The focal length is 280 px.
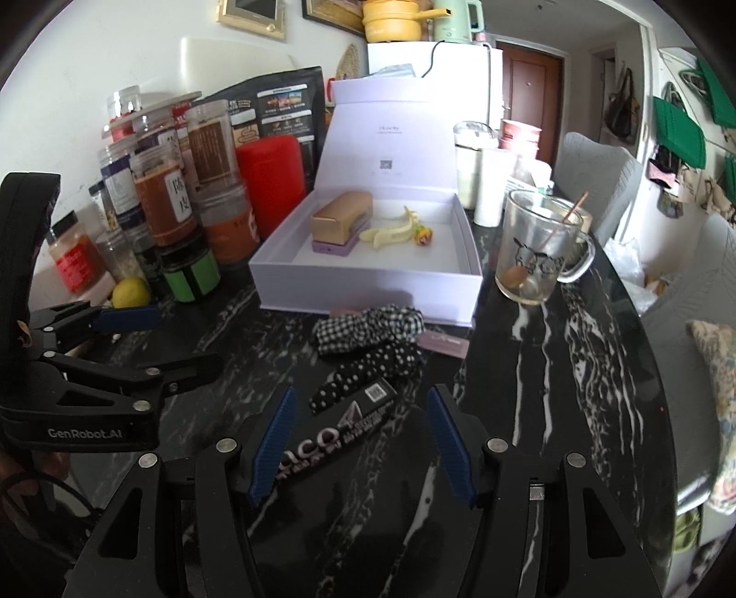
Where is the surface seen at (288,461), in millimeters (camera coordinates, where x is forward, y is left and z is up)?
(157, 46, -92)

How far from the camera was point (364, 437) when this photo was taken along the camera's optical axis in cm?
19.0

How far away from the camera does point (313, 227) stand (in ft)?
1.119

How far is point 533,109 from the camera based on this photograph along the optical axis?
2.356m

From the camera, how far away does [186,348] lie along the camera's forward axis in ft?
0.847

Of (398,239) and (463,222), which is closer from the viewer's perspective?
(463,222)

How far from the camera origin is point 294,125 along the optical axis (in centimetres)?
39.6

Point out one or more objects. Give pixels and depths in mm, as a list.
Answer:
- black-and-white gingham scrunchie [368, 329]: 230 mm
- black polka-dot fabric scrunchie [368, 370]: 206 mm
- black white-veined marble bench [543, 368]: 218 mm
- flat pink card box [442, 344]: 236 mm
- pale yellow plastic hair clip [391, 230]: 361 mm
- small flower-shaped hair clip [423, 237]: 355 mm

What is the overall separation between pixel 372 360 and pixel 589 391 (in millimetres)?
206

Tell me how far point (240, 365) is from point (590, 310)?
39.9 centimetres

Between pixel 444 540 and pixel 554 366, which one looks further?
pixel 554 366

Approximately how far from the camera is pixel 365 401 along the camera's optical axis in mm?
183

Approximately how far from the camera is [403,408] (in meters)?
0.205

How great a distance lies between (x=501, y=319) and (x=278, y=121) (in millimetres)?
454

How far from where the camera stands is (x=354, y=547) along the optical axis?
13.1 centimetres

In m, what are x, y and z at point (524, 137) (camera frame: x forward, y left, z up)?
(0.404, -0.316, 0.343)

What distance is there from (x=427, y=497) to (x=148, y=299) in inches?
15.27

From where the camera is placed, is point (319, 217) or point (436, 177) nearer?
point (319, 217)
